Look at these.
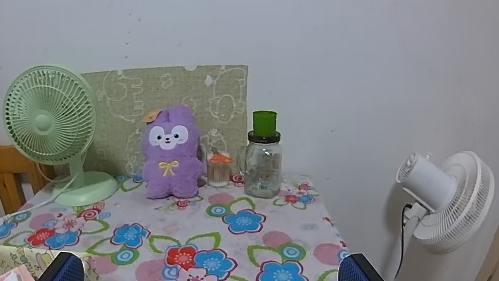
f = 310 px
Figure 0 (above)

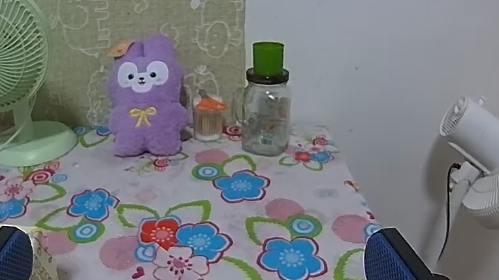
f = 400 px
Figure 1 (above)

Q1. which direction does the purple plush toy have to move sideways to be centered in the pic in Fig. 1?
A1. right

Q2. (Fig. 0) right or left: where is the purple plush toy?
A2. left

